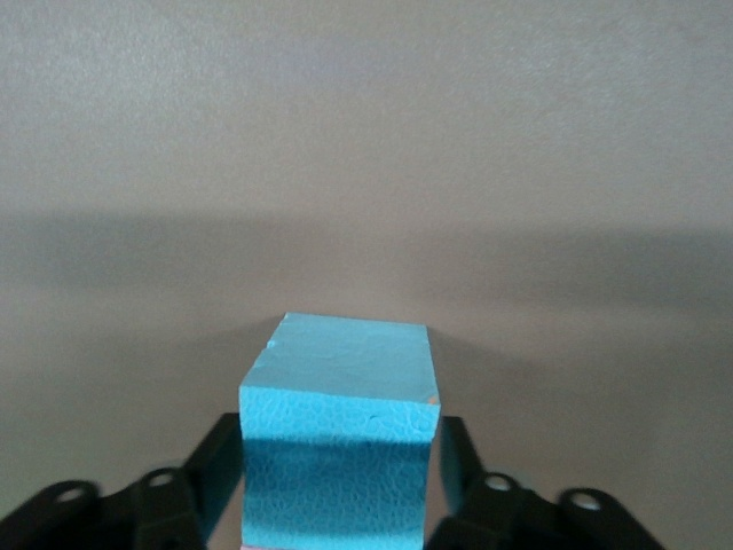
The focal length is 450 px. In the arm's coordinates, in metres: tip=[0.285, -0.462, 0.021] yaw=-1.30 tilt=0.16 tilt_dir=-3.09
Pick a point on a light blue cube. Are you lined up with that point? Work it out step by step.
Light blue cube: at (339, 435)
Where the gripper would land: (342, 447)
Gap right in the image ≈ 0.004 m
Gap up in the image ≈ 0.028 m
Image right, in the arm's axes = (cos(yaw), sin(yaw)) = (cos(-1.30), sin(-1.30)) = (0.267, -0.964)
Image up, in the arm's axes = (-sin(yaw), cos(yaw)) = (0.964, 0.267)
Move = gap right × image right + gap up × image up = 0.004 × (0.267, -0.964) + 0.028 × (0.964, 0.267) = (0.028, 0.004) m
Target = tip + move = (0.285, -0.462) + (0.028, 0.004) = (0.313, -0.458) m
Distance to move = √(0.028² + 0.004²) = 0.028 m
Lined up (within 0.02 m)? 0.028 ≥ 0.02, so no
